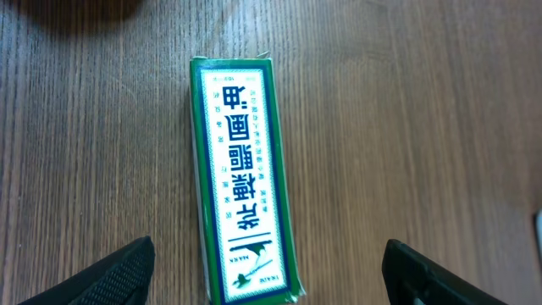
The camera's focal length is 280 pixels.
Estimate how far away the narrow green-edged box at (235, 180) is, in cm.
10.5
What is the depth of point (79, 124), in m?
0.110
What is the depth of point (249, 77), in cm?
10.7
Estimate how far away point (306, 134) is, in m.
0.142
